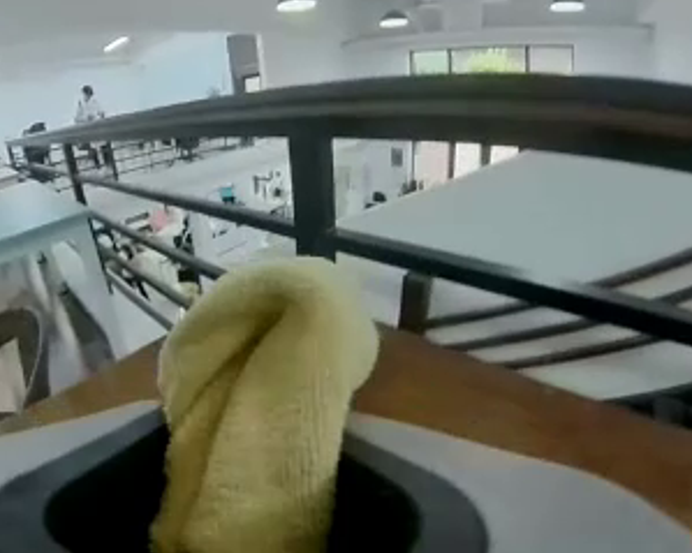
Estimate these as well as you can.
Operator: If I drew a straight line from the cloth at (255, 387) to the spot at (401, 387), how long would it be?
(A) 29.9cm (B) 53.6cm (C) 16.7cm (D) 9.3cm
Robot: (A)
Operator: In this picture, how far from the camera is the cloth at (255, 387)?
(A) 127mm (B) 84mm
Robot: (B)
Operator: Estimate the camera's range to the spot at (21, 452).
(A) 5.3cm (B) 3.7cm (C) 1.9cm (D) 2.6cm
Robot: (A)
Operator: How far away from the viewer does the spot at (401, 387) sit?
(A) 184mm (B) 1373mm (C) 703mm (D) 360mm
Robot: (D)
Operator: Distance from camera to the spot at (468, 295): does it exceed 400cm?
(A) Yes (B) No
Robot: (B)
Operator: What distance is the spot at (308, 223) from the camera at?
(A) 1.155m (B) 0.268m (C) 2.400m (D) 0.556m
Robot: (D)
